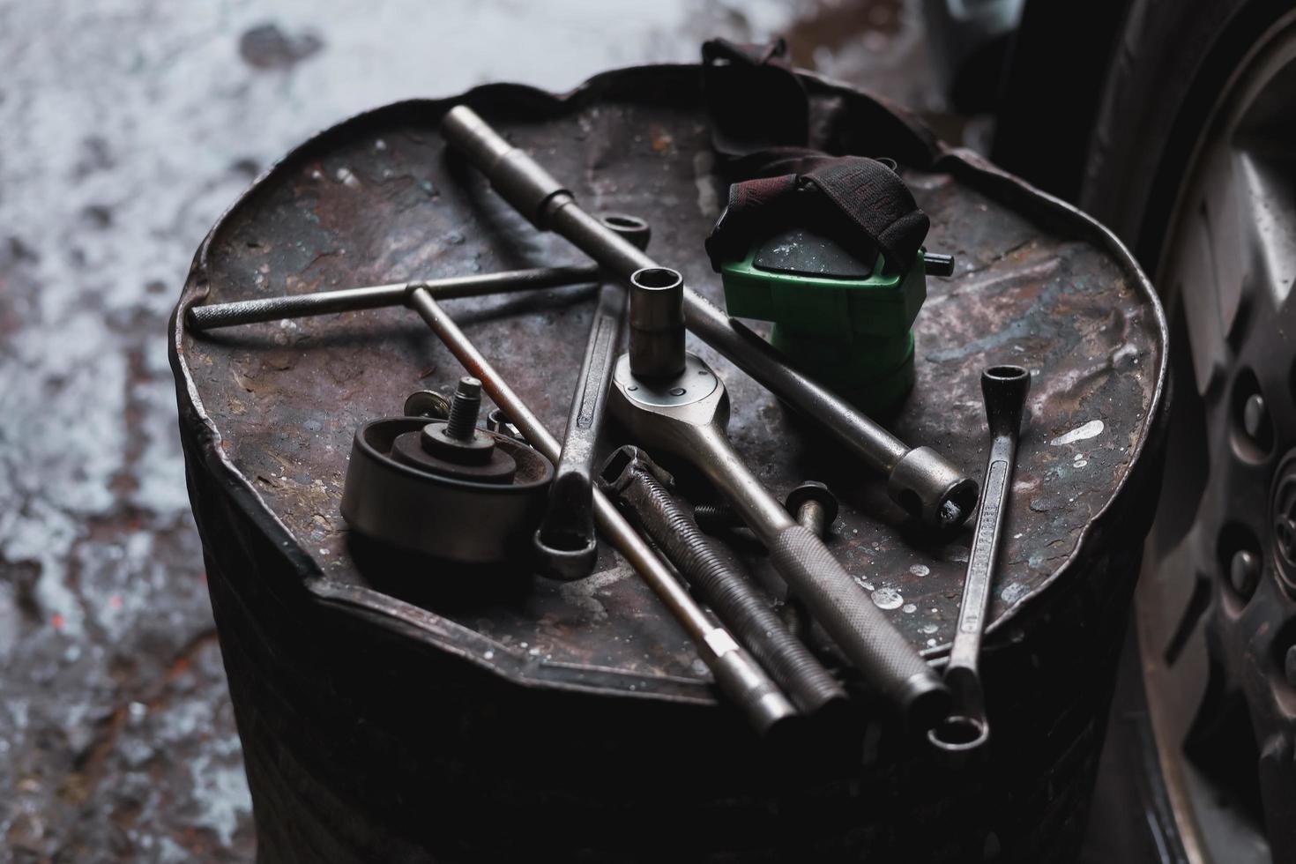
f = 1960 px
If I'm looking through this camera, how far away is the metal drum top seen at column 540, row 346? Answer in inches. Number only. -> 34.0
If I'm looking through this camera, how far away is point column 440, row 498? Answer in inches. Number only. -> 27.2
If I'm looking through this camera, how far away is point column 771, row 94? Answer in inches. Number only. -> 37.3
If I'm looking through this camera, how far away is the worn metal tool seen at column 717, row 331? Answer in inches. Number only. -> 32.4
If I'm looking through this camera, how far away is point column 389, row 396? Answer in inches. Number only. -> 32.4
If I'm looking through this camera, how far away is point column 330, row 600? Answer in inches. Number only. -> 27.0
